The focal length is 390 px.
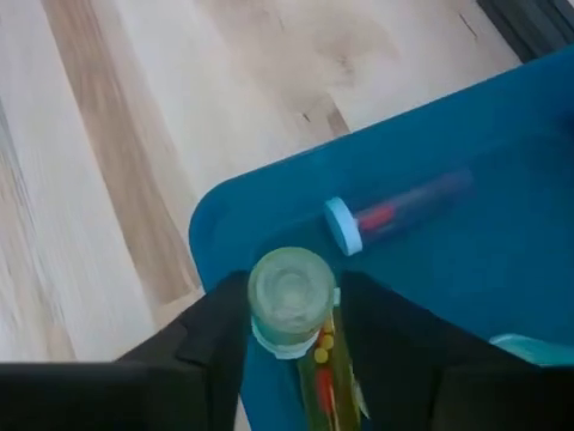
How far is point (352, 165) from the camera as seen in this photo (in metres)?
0.152

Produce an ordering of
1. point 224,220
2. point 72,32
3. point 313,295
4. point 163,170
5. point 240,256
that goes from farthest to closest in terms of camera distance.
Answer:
point 72,32
point 163,170
point 240,256
point 224,220
point 313,295

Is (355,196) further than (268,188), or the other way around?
(355,196)

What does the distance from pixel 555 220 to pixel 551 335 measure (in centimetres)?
5.2

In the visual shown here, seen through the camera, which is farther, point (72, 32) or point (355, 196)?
point (72, 32)

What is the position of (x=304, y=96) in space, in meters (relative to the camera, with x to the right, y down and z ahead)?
(0.009, -0.064, 0.211)

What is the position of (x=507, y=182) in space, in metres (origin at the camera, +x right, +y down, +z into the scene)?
(0.105, -0.016, 0.192)

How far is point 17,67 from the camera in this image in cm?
22.6

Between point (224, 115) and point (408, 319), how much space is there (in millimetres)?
164

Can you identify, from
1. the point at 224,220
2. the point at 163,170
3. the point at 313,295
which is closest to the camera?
the point at 313,295

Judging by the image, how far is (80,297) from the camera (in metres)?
0.193

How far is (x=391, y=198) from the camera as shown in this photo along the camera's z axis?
0.587 ft

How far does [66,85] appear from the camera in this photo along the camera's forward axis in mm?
221

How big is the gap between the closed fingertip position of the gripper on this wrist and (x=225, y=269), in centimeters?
4.9

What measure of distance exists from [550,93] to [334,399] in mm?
153

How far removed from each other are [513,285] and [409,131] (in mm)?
94

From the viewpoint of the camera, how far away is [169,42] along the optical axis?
0.224m

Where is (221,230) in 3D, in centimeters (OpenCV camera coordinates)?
(-2.4, 0.6, 14.2)

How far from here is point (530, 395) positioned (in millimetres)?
43

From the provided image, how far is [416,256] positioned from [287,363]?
78 millimetres

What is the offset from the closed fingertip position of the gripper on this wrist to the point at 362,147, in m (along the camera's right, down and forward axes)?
(0.024, -0.043, 0.031)

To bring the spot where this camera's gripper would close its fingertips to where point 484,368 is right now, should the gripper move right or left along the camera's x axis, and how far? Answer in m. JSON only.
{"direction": "right", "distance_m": 0.027}

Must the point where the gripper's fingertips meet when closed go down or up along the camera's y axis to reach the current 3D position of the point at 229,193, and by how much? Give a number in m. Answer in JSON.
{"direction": "up", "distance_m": 0.027}

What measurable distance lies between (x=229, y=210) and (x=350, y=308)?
5.9 cm

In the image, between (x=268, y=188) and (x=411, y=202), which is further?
(x=411, y=202)

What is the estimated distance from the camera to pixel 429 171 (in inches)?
7.36

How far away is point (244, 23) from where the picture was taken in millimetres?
224
